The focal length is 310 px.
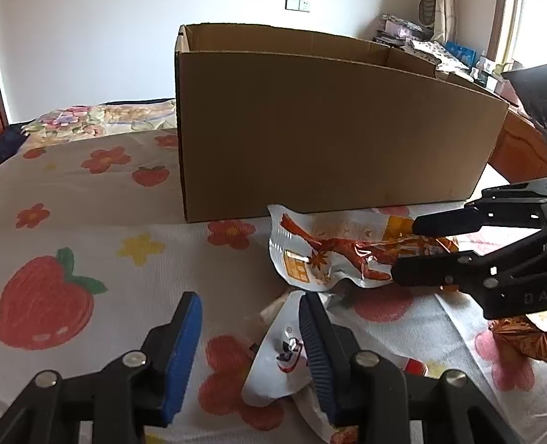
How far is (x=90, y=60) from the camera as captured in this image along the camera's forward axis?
54.92 inches

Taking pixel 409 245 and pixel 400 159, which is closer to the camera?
pixel 409 245

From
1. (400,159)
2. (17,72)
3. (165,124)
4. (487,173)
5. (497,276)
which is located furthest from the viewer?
(17,72)

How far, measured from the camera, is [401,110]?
0.193m

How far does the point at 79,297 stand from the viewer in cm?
15.2

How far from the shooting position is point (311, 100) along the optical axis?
0.173 m

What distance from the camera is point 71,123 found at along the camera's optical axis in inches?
32.69

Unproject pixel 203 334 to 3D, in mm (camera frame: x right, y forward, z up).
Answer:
(-37, 151, -59)

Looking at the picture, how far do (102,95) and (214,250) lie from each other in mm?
1887

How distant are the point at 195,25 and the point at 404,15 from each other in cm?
220.5

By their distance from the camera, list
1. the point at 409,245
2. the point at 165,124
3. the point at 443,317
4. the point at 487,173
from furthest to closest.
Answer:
1. the point at 165,124
2. the point at 487,173
3. the point at 409,245
4. the point at 443,317

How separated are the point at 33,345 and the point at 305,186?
20.7 centimetres

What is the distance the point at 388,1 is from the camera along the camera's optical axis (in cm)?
164.2

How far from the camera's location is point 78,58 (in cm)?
135.5

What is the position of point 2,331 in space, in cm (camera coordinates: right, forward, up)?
(-15.9, 11.8, -6.6)

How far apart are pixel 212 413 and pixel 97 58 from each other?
6.386ft

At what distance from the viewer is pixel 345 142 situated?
202 mm

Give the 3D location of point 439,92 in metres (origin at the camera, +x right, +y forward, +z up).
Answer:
(0.125, 0.189, 0.095)

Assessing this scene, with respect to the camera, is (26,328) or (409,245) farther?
(409,245)

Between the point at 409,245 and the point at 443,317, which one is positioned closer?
the point at 443,317

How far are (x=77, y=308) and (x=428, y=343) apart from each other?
0.210 meters

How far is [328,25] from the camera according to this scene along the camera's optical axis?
169.4 centimetres

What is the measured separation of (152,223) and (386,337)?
0.577ft
